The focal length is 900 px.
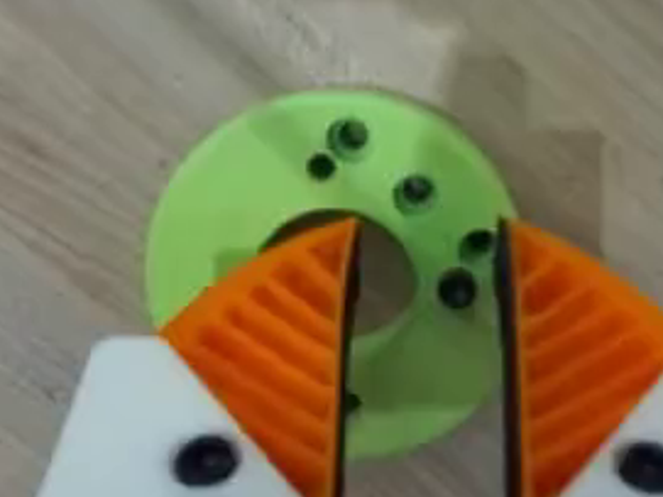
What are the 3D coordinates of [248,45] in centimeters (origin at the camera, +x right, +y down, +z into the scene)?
(-2.0, -5.0, 22.1)

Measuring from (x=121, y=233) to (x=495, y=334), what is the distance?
9.9cm

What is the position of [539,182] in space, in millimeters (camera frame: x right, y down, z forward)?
(52, -16, 219)

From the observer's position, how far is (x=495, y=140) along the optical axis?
21.8cm

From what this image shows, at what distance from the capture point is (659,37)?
0.685 ft

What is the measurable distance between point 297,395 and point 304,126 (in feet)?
0.214

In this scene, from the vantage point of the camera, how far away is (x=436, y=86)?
0.218m

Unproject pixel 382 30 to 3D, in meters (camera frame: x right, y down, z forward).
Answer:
(0.013, -0.053, 0.217)

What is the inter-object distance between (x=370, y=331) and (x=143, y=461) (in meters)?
0.077

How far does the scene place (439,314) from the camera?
0.668ft

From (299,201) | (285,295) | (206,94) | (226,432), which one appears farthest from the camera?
(206,94)

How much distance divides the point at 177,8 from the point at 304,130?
50 mm

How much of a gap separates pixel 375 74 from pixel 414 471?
0.343ft

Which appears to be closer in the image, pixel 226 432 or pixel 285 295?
pixel 226 432

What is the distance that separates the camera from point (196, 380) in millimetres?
162

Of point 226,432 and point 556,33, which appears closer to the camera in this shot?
point 226,432

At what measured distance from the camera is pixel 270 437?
0.508 ft

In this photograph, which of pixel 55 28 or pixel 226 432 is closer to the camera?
pixel 226 432

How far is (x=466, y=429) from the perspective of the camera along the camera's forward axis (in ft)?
0.767

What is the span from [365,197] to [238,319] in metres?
0.044

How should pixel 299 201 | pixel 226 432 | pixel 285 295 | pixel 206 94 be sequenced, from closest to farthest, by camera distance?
pixel 226 432
pixel 285 295
pixel 299 201
pixel 206 94

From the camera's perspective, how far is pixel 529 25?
0.212 m

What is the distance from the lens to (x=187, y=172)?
20.3cm
